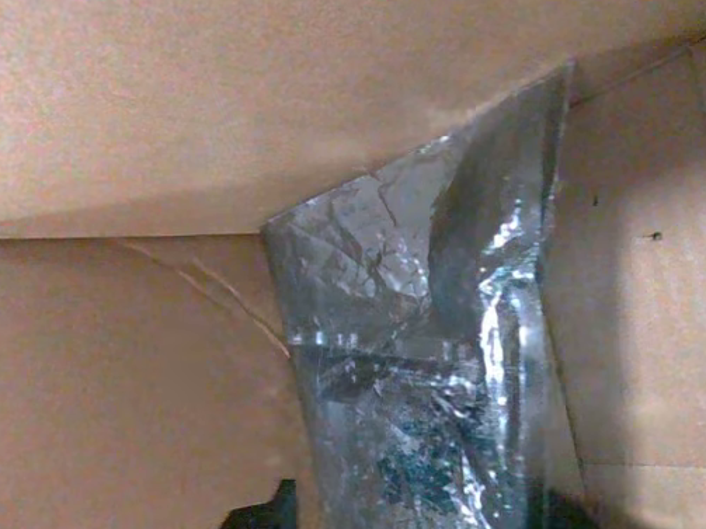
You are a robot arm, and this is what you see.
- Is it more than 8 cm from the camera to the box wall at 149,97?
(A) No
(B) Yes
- (B)
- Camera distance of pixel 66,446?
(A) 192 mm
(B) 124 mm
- (A)
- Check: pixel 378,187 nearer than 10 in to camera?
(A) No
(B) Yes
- (B)
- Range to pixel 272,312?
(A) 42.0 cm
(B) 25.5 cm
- (B)
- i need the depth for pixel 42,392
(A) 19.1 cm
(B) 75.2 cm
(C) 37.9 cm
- (A)
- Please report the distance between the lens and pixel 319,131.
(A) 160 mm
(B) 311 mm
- (A)
